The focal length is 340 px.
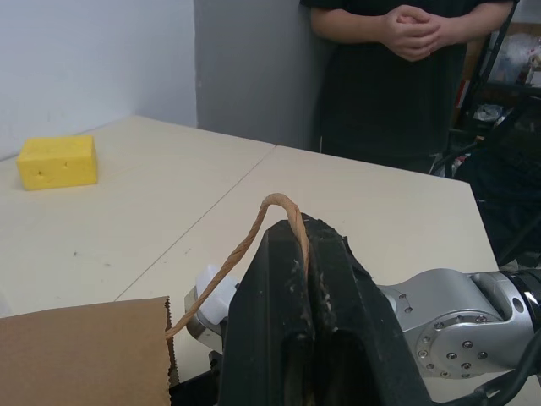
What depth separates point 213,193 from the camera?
52.8cm

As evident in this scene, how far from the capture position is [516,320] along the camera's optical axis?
0.618 ft

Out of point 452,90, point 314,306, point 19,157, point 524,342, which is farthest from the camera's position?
point 452,90

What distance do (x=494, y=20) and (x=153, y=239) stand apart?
88.1 cm

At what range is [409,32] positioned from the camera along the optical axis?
735 millimetres

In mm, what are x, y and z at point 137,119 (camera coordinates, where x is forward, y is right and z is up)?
(793, -307, 196)

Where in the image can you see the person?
(396, 77)

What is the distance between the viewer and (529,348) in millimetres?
183

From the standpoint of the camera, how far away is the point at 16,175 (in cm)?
52.2

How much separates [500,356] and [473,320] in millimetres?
31

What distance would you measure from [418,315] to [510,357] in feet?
0.195

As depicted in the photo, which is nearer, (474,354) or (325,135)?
(474,354)

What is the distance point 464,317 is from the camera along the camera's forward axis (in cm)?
18.9

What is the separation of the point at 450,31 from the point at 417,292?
76.0cm

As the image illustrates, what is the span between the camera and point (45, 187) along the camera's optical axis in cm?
49.3

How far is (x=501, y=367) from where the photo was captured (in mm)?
198

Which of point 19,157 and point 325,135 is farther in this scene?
point 325,135

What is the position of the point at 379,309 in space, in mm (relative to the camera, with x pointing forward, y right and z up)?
(62, 21, -20)
